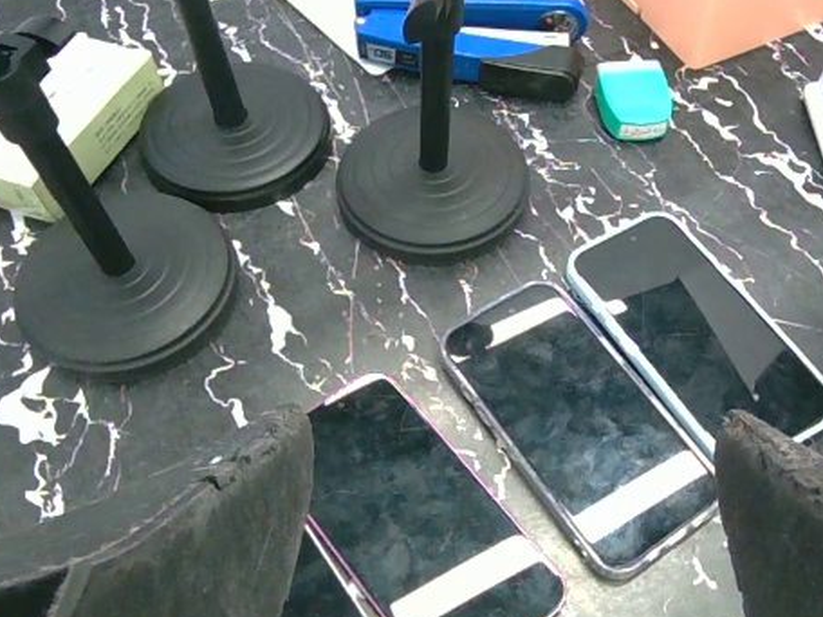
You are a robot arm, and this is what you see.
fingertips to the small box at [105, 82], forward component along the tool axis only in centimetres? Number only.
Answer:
31.1
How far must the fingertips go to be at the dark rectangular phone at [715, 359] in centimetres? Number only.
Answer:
27.1
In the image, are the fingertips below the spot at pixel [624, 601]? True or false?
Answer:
False.
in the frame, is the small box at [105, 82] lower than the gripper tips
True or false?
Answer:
False.
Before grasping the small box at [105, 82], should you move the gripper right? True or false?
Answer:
False.
